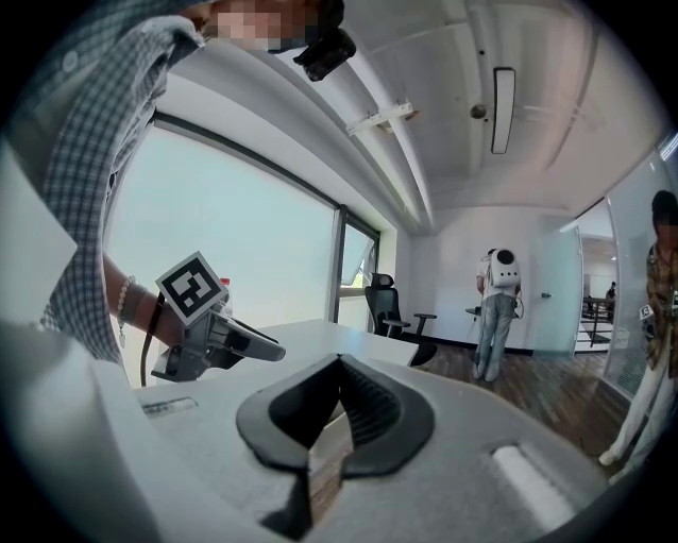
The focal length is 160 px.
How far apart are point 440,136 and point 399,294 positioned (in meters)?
2.450

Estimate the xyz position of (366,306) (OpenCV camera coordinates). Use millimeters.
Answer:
(396, 514, 2300)

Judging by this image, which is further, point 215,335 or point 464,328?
point 464,328

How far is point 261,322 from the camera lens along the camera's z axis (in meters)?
1.057

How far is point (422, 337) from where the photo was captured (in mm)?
2656

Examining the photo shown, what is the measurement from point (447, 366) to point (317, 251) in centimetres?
217.1

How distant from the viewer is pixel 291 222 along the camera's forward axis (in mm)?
1202

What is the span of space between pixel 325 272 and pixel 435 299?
216.1 centimetres

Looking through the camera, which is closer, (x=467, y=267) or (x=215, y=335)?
(x=215, y=335)

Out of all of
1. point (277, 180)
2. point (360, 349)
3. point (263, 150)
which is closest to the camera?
point (360, 349)

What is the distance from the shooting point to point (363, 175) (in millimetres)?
1333

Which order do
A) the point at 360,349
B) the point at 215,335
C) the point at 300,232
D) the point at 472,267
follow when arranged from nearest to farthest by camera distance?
the point at 215,335 < the point at 360,349 < the point at 300,232 < the point at 472,267

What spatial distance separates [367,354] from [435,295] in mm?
2577

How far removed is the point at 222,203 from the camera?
2.596 ft

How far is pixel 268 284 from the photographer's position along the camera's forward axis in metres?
1.085

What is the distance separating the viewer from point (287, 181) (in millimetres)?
1081

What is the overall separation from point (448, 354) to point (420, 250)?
1851mm

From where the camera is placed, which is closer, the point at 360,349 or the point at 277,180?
the point at 360,349

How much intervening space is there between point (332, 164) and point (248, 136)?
1.851 feet

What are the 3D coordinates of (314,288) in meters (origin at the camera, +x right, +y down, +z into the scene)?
(-0.226, 0.154, 1.438)

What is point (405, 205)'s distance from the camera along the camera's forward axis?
1.798m

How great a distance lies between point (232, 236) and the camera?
0.866m

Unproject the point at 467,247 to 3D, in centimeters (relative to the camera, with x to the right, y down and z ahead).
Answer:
(218.8, -41.8, 230.1)
